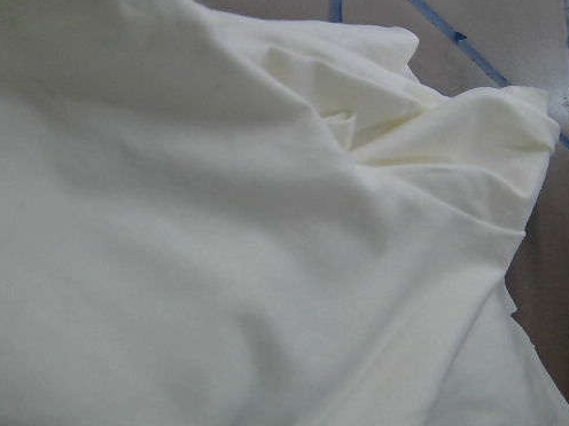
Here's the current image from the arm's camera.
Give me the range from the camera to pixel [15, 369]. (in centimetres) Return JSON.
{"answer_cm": 12.7}
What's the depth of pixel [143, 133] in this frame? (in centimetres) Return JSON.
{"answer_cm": 16.1}
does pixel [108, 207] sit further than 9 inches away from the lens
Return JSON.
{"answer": false}
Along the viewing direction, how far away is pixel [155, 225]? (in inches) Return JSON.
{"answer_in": 6.4}
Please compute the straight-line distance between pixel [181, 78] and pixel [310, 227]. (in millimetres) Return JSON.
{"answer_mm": 70}
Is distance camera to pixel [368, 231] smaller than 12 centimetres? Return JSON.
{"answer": false}
